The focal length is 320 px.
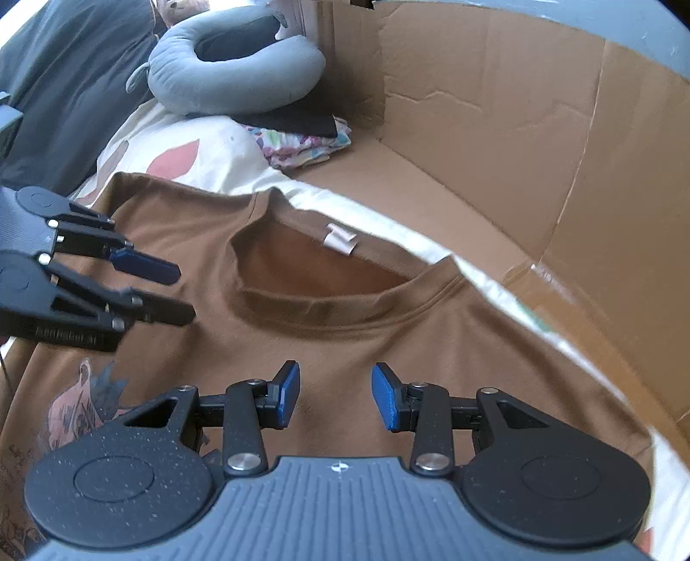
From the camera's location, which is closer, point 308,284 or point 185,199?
point 308,284

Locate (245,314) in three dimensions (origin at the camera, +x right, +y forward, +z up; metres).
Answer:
(-0.067, 0.213, -0.014)

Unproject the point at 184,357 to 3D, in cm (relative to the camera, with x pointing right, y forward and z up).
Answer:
(-11.1, 20.2, -4.4)

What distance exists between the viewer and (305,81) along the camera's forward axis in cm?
36.4

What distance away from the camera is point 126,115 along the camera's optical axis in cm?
39.3

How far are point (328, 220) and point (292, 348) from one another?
12.3 cm

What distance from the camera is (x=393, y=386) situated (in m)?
0.104

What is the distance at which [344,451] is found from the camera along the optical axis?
0.162 meters

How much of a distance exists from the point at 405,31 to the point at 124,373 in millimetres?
444

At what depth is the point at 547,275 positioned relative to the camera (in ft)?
0.836

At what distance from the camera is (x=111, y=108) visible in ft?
1.215

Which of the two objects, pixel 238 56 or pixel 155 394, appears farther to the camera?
pixel 238 56

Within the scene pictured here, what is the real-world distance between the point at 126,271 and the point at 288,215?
0.496 ft

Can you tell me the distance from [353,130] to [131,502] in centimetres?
52.8

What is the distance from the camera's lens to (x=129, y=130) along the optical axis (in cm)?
39.7

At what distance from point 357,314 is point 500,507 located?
17.2cm

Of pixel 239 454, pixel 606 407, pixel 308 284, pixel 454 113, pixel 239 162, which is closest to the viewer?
pixel 239 454

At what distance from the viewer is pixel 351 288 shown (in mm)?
230

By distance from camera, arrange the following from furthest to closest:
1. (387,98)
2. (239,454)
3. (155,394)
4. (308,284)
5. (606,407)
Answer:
1. (387,98)
2. (308,284)
3. (155,394)
4. (606,407)
5. (239,454)

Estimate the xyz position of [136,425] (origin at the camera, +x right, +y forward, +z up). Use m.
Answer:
(-0.054, 0.066, -0.034)

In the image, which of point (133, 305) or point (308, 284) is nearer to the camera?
point (133, 305)

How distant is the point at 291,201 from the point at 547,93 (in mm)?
261

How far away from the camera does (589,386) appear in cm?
15.2
